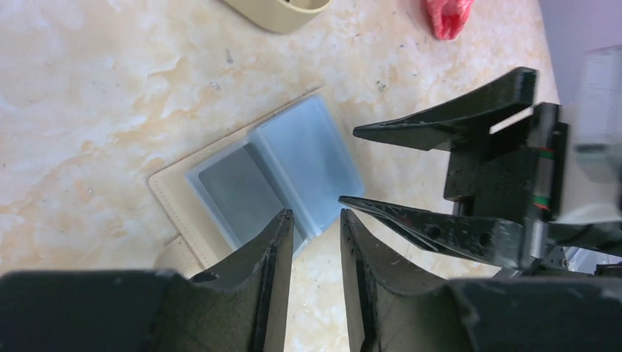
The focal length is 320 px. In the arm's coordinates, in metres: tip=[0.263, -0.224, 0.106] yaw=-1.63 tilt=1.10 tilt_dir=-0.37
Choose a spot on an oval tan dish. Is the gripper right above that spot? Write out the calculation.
Oval tan dish: at (279, 15)
Going straight down, the gripper lands at: (252, 218)
Error right in the picture ≈ 0.005 m
Error up in the picture ≈ 0.142 m
Picture right, in the arm's axes = (cos(yaw), sin(yaw)) = (cos(-1.63), sin(-1.63)) = (-0.059, -0.998)
Picture up, in the arm's axes = (-sin(yaw), cos(yaw)) = (0.998, -0.059)
Move = error right × picture right + error up × picture up = 0.005 × (-0.059, -0.998) + 0.142 × (0.998, -0.059) = (0.141, -0.013) m
Target = tip + move = (0.263, -0.224) + (0.141, -0.013) = (0.404, -0.237) m
Distance to move = √(0.141² + (-0.013)²) = 0.142 m
Lined up (within 0.02 m)? 0.142 ≥ 0.02, so no
